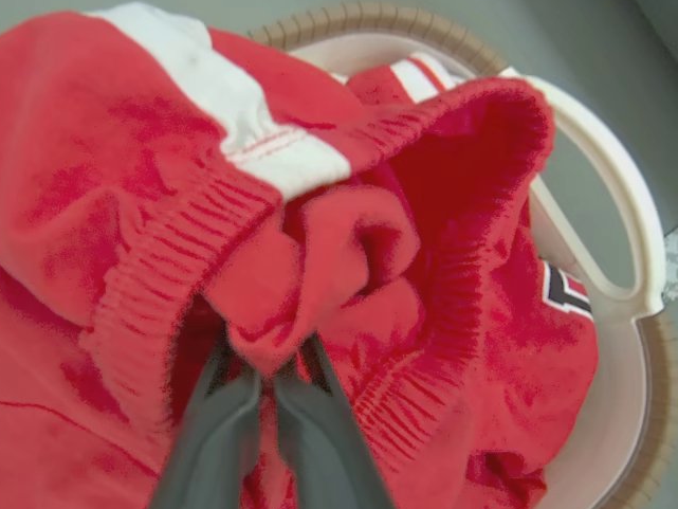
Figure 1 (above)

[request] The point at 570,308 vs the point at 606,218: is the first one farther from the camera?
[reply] No.
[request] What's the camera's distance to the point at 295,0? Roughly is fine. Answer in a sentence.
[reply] The point at 295,0 sits 37 cm from the camera.
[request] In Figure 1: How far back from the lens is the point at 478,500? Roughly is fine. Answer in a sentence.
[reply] The range from the camera to the point at 478,500 is 21 cm.
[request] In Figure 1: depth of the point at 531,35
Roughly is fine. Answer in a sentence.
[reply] The point at 531,35 is at a depth of 42 cm.
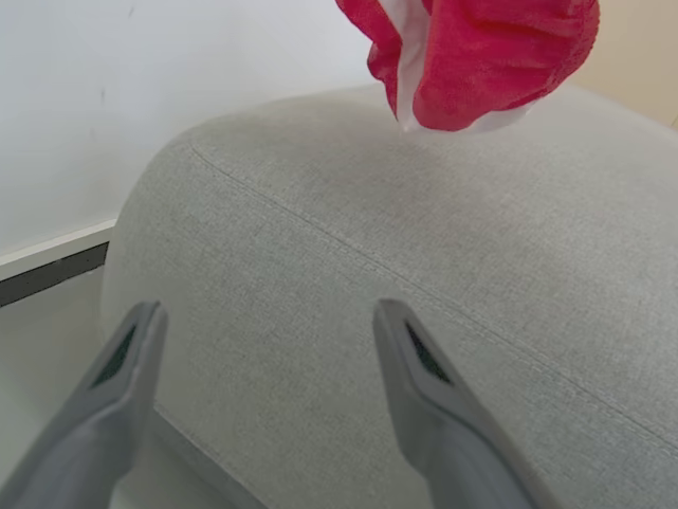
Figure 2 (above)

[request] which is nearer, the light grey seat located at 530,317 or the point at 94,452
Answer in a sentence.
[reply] For the light grey seat located at 530,317 versus the point at 94,452, closer to the camera is the point at 94,452.
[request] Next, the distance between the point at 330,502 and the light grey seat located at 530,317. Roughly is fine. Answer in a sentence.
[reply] The Euclidean distance from the point at 330,502 to the light grey seat located at 530,317 measures 18 cm.
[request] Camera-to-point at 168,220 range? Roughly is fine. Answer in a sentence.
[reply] In this image, the depth of the point at 168,220 is roughly 36 cm.
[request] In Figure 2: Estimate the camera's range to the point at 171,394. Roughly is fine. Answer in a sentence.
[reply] The z-distance from the camera to the point at 171,394 is 40 cm.
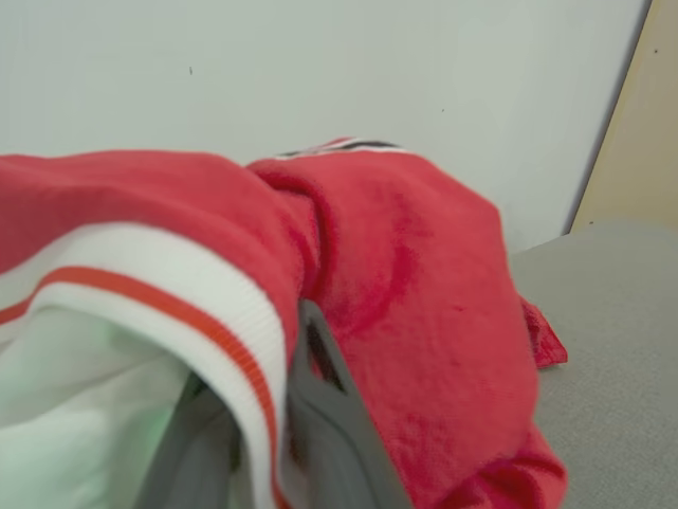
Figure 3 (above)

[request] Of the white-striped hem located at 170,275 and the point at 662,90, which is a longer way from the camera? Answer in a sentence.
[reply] For the white-striped hem located at 170,275 versus the point at 662,90, the deeper object is the point at 662,90.
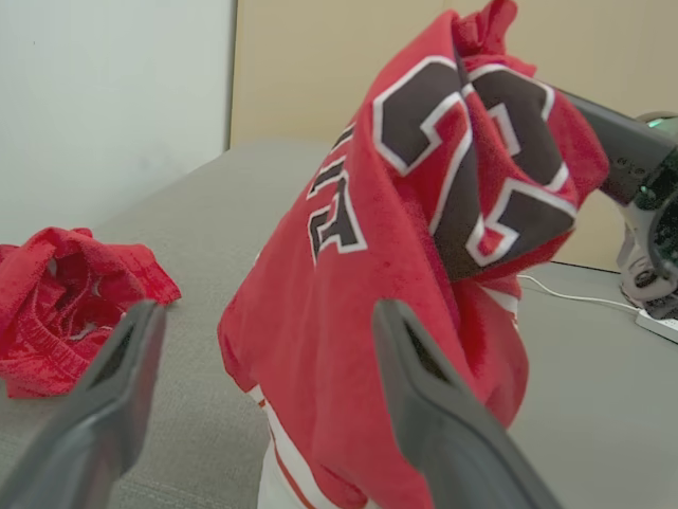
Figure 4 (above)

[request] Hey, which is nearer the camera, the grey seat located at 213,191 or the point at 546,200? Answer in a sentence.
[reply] Looking at the grey seat located at 213,191 and the point at 546,200, the camera sits closer to the point at 546,200.
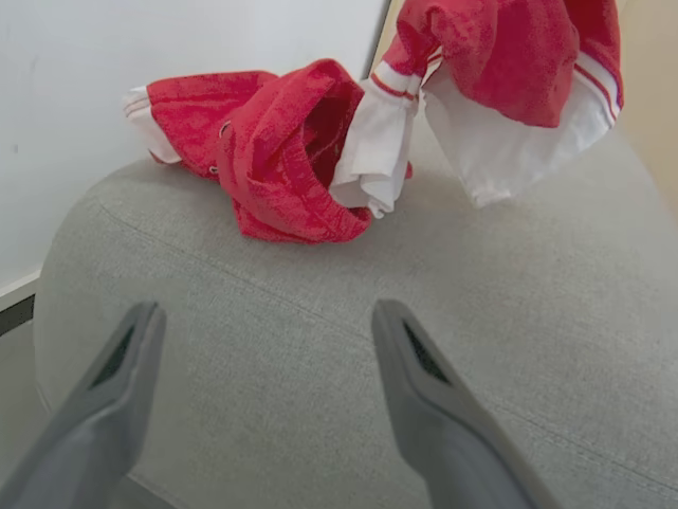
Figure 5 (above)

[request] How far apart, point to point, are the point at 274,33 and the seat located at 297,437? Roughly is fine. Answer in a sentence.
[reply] The point at 274,33 and the seat located at 297,437 are 87 cm apart.
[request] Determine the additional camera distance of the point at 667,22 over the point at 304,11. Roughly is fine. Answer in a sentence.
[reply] Relative to the camera, the point at 667,22 is deeper than the point at 304,11 by 27 cm.
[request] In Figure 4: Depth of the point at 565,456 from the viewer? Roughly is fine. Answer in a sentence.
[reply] The camera sees the point at 565,456 at a depth of 89 cm.
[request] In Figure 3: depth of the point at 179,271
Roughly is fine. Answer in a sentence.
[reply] The point at 179,271 is at a depth of 8 cm.
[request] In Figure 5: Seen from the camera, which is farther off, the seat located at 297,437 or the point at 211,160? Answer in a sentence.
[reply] Between the seat located at 297,437 and the point at 211,160, the object deeper in the scene is the point at 211,160.
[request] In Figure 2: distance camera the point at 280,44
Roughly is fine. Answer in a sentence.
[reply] The distance from the camera to the point at 280,44 is 82 cm.
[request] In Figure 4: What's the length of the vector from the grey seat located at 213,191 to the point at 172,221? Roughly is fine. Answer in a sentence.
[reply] The distance of the grey seat located at 213,191 from the point at 172,221 is about 12 cm.
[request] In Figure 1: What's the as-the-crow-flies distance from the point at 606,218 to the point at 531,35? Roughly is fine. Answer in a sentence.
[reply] The point at 606,218 and the point at 531,35 sit about 15 cm from each other.
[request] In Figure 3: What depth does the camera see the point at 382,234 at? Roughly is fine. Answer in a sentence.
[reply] The camera sees the point at 382,234 at a depth of 11 cm.
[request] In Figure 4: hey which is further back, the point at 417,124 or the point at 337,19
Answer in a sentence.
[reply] When the point at 417,124 and the point at 337,19 are compared by camera distance, the farther is the point at 337,19.
